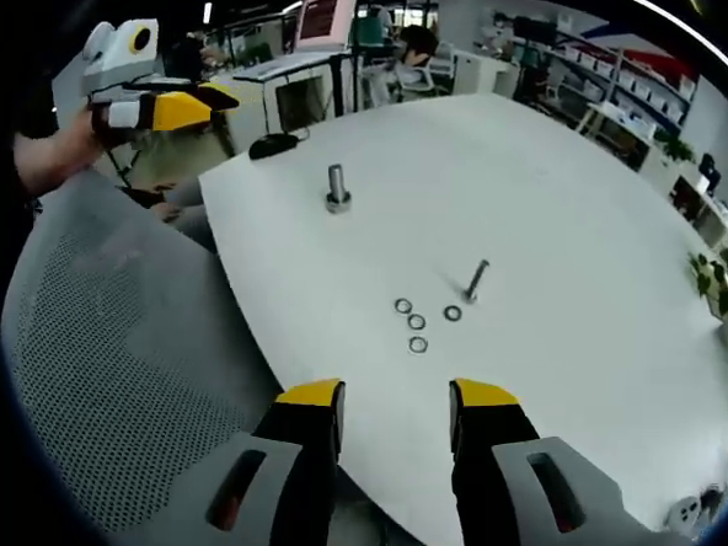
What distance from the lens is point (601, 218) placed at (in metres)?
0.341

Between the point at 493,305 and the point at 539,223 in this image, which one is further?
the point at 539,223

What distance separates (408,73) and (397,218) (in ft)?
7.750

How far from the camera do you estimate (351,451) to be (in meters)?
0.182

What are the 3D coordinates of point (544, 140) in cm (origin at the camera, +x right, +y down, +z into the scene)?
(50.9, -38.1, 54.1)

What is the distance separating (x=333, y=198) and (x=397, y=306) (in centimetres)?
17.7

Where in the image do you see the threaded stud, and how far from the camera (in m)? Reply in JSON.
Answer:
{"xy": [476, 280], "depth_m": 0.234}

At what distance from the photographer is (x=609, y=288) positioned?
9.86 inches

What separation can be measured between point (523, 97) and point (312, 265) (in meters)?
4.315

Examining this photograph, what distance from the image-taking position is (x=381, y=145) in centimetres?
48.1

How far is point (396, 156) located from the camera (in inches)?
17.73

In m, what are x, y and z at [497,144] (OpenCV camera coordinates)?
(0.307, -0.302, 0.496)

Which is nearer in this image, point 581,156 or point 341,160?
point 341,160

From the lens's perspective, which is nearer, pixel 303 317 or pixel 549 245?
pixel 303 317

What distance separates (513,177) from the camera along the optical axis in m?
0.408

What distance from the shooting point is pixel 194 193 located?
74.3 cm

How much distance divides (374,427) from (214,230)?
1.157 feet

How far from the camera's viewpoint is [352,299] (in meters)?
0.273
